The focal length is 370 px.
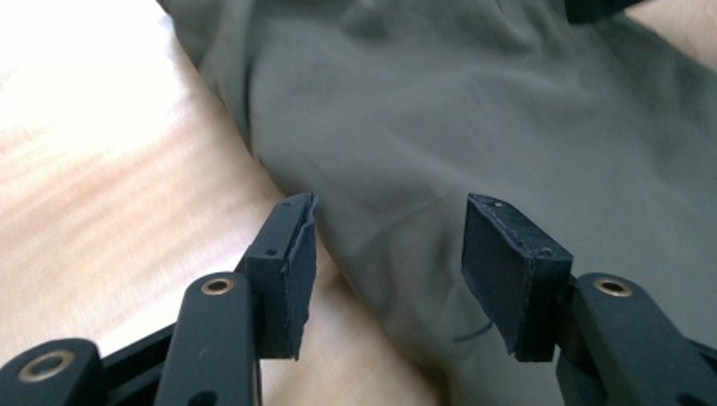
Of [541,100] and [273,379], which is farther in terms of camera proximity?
[541,100]

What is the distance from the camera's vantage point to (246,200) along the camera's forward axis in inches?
5.95

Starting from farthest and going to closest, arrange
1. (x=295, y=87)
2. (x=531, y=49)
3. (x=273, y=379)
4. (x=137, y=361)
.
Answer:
(x=531, y=49), (x=295, y=87), (x=273, y=379), (x=137, y=361)

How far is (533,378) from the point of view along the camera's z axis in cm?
11.3

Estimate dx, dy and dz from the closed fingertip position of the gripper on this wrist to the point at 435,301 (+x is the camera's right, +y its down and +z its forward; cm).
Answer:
(1.4, 2.5, 0.3)

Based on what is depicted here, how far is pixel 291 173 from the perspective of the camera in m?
0.134

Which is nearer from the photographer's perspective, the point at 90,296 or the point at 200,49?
the point at 90,296

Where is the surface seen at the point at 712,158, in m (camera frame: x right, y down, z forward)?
(0.195, -0.024, 0.199)

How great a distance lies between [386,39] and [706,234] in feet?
0.615

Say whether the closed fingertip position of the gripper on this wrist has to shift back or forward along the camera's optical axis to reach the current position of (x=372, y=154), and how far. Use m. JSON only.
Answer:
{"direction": "forward", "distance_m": 0.033}

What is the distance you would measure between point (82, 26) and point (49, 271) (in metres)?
0.129

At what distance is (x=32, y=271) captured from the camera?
123 mm

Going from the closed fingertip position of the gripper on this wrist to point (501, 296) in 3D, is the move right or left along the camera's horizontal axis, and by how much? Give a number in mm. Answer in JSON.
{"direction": "right", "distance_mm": 21}

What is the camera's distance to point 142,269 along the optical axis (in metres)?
0.130

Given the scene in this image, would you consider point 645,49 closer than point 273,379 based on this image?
No

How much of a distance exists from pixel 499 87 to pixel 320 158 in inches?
4.66

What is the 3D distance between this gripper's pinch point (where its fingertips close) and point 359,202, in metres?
0.024

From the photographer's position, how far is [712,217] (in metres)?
0.184

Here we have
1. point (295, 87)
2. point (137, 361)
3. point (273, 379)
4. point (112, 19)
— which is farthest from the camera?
point (112, 19)

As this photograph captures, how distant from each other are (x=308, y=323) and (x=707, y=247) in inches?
7.61

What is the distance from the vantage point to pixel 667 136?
0.205m

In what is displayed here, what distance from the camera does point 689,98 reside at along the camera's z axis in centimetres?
21.3

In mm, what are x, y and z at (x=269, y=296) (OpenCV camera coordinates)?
(-17, 18, 71)

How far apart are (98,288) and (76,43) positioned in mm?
127

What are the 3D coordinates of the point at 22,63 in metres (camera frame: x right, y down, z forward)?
(-0.151, -0.063, 0.164)

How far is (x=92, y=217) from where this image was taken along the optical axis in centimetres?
13.6

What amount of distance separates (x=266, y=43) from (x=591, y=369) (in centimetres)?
16.5
